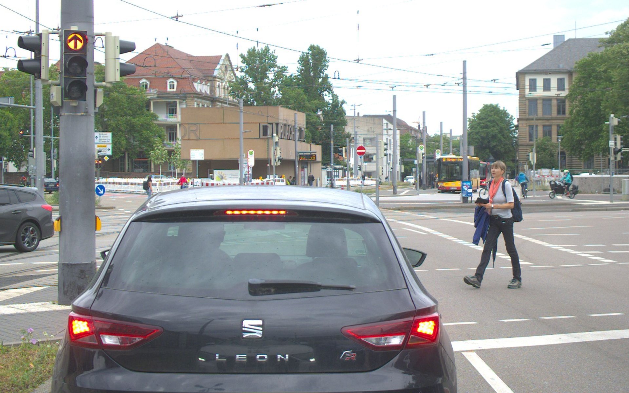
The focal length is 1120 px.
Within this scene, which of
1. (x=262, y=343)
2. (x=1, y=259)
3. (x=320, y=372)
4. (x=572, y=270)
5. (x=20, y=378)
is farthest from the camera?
(x=1, y=259)

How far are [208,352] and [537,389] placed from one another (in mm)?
4392

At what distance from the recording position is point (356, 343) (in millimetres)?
4317

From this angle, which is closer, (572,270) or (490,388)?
(490,388)

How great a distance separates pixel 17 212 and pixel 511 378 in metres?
16.9

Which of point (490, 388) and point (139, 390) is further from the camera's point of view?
point (490, 388)

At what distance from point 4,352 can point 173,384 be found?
200 inches

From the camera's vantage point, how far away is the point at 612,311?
1332 cm

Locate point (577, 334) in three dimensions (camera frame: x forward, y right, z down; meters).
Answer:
(11.19, 2.64, 1.40)

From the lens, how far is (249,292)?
4483mm

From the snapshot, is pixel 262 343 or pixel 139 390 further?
pixel 139 390

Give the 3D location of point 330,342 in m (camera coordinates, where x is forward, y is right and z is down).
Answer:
(4.34, 0.07, 0.58)

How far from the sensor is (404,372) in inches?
174

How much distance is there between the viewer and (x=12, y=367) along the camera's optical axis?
27.3 ft

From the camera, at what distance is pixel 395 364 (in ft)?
14.5

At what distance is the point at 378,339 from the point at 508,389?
12.4 feet

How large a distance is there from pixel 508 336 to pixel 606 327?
142 cm

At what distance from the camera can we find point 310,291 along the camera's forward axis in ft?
14.6

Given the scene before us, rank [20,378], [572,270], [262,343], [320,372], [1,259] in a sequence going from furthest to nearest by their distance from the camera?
[1,259], [572,270], [20,378], [320,372], [262,343]

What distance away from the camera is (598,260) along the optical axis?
21860 mm

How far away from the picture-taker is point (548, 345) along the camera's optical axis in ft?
34.1

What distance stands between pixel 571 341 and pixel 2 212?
50.9 ft

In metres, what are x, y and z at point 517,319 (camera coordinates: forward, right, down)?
(12.43, 2.27, 1.40)
